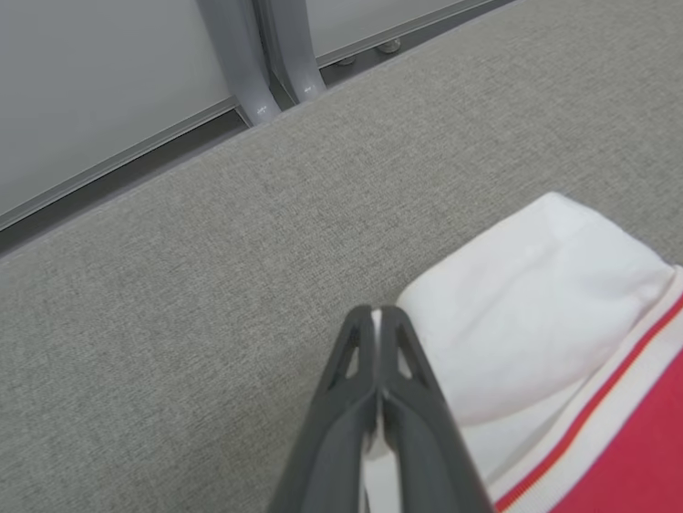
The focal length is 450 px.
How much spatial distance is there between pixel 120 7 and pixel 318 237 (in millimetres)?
381

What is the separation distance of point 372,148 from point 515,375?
12.1cm

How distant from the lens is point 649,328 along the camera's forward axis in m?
0.150

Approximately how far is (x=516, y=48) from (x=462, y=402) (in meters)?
0.199

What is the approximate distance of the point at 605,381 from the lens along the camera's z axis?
14.3 centimetres

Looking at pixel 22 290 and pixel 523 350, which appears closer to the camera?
pixel 523 350

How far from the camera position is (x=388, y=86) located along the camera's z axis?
0.754ft

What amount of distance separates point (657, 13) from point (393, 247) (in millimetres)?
229

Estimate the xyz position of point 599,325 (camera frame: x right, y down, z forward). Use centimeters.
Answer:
(9.0, 2.4, 14.6)

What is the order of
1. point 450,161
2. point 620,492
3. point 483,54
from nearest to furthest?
1. point 620,492
2. point 450,161
3. point 483,54

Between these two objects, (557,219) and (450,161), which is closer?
(557,219)

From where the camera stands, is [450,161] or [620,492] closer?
[620,492]

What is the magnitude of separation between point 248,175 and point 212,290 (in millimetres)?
57

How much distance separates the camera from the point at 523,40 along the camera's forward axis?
9.53 inches

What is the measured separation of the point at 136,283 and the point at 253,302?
1.90 inches

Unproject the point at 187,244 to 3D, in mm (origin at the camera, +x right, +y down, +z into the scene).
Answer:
(-63, -5, 192)

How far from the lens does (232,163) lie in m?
0.212

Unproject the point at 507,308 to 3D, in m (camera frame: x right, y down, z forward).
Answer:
(0.055, 0.017, 0.142)

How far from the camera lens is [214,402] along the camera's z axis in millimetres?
161

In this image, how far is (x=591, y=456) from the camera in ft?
0.445

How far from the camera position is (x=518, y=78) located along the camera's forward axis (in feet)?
0.744

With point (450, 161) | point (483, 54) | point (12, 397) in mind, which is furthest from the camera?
point (483, 54)

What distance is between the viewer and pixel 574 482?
0.133 metres
